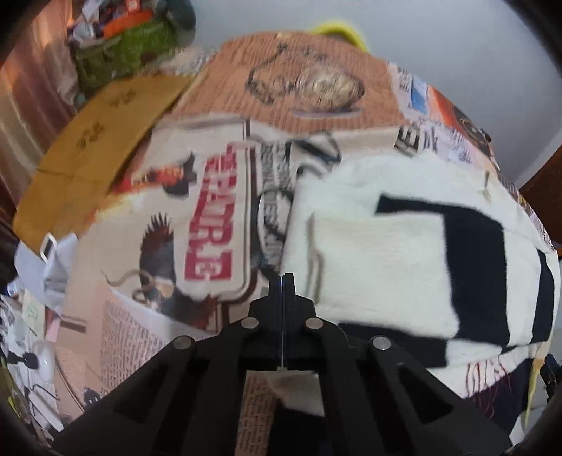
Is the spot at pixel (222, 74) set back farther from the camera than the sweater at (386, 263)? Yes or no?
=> Yes.
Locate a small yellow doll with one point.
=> I can't see the small yellow doll here.
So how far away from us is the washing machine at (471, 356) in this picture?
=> No washing machine in view, so I can't say.
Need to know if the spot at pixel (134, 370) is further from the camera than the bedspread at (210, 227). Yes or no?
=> No.
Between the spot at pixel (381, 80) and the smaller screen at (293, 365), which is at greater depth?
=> I can't find the smaller screen in this picture.
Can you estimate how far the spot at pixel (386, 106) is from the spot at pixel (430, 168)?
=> Best guess: 0.193 m.
